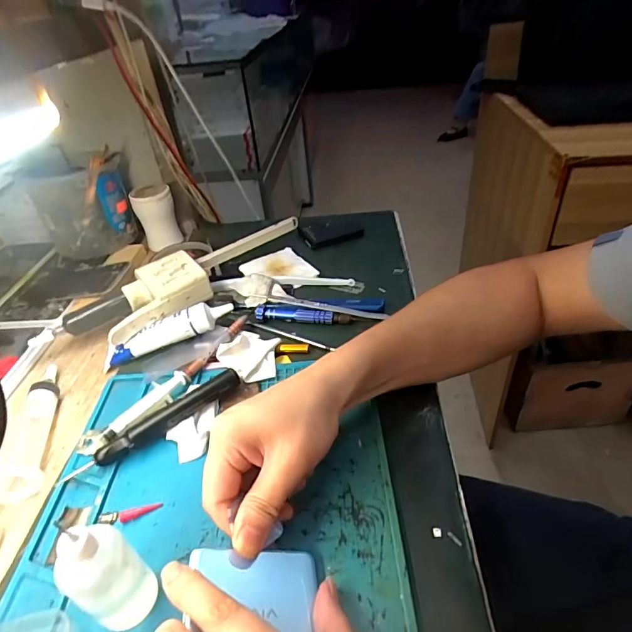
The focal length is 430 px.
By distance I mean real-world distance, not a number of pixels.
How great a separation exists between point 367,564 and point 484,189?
960mm

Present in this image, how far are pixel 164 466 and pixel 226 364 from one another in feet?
0.35

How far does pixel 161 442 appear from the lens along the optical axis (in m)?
0.34

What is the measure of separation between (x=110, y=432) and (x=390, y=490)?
22.2 cm

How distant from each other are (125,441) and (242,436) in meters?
0.12

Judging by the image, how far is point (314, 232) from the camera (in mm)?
587

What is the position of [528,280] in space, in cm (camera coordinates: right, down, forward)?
(18.3, -3.1, 36.8)

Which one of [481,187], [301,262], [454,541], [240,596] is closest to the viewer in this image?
[240,596]

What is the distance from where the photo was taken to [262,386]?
1.270 feet

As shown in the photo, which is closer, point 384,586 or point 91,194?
point 384,586

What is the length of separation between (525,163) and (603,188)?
154 mm

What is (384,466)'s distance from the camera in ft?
1.02

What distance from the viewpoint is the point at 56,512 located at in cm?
30.6

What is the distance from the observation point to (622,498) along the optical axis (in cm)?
103.7

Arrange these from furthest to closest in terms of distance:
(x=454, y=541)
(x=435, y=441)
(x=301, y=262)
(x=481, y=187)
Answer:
1. (x=481, y=187)
2. (x=301, y=262)
3. (x=435, y=441)
4. (x=454, y=541)

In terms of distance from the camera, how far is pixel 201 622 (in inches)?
7.91

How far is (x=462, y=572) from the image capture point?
255 millimetres

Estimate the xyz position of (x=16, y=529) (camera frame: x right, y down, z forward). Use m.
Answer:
(-0.216, 0.154, 0.308)

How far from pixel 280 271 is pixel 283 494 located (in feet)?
1.05

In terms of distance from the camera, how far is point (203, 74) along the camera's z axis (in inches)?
43.10

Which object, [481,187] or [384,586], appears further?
[481,187]

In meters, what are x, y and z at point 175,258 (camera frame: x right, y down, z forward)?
(-0.158, -0.065, 0.481)

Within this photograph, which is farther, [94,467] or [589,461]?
[589,461]
